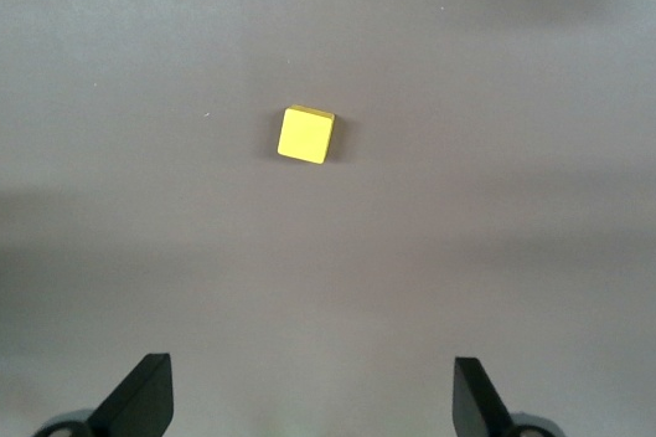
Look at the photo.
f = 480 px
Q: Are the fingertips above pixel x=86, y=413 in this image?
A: yes
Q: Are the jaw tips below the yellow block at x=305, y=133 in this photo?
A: yes
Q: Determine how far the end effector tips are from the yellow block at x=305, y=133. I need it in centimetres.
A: 37 centimetres
